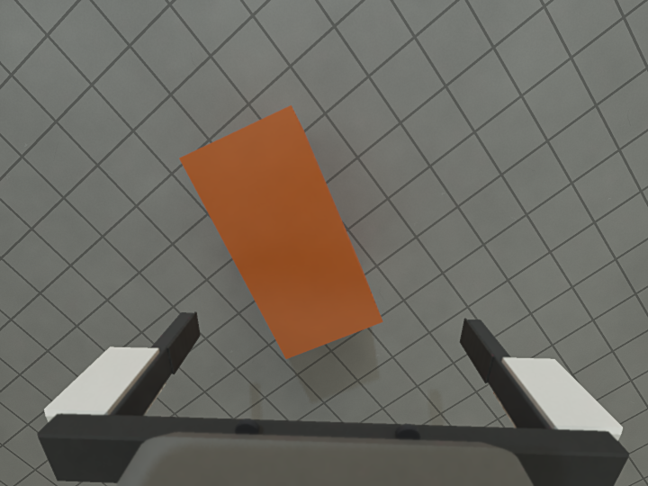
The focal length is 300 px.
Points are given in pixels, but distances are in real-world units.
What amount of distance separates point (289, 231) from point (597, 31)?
0.201 meters

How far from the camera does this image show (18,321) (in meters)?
0.202

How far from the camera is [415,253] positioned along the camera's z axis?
191 millimetres

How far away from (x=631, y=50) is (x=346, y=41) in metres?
0.157

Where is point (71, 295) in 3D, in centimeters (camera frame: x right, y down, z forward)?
(-16.9, 3.5, 19.8)

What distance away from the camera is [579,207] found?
0.184 meters

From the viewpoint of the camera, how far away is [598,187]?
0.181 meters

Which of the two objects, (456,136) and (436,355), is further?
(436,355)

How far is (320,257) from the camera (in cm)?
12.0

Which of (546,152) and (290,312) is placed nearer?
(290,312)

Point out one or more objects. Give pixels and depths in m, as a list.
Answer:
- block (283, 232): 0.118 m

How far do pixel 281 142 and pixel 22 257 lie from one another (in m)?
0.202

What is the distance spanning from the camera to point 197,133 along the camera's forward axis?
0.567ft

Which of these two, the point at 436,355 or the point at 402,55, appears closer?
the point at 402,55

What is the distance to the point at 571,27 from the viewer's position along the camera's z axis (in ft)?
0.526

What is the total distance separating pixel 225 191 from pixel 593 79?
0.210 meters

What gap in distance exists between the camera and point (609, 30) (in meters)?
0.161

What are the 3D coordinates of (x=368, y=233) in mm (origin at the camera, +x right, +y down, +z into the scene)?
(28, -6, 188)
